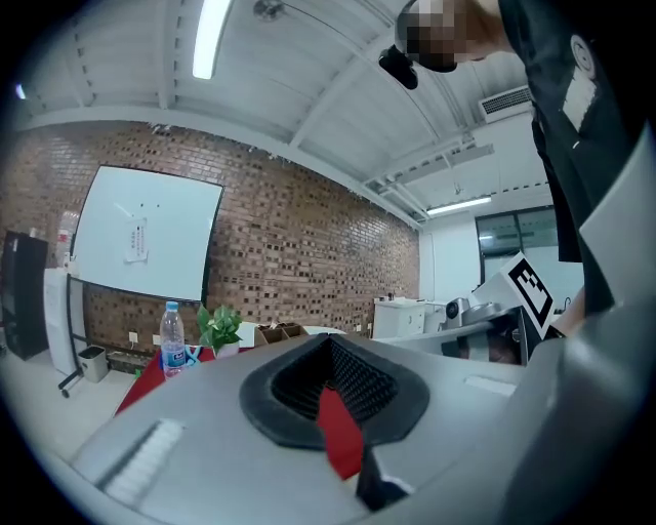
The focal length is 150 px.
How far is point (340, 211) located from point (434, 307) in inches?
111.64

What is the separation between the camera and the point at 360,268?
225.4 centimetres

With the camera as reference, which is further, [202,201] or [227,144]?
[227,144]

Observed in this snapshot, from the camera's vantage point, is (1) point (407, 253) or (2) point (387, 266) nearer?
(2) point (387, 266)

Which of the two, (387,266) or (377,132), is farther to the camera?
(387,266)

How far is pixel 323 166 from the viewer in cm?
199.0

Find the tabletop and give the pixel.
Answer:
[339,435]

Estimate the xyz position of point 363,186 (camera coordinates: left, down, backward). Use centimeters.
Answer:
(-60.0, -124.5, -239.6)

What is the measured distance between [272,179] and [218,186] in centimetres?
69.3

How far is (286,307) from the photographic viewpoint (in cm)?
157.8

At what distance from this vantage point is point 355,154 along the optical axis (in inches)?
79.78

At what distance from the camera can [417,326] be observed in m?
2.381

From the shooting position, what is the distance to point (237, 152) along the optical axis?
135.3cm

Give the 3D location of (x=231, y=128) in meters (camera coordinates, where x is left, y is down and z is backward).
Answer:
(1.106, -1.523, -1.283)

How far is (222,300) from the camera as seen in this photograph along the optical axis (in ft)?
4.042

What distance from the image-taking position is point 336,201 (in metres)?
2.095

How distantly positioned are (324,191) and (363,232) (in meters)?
0.865

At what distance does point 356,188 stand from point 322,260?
1.351 meters
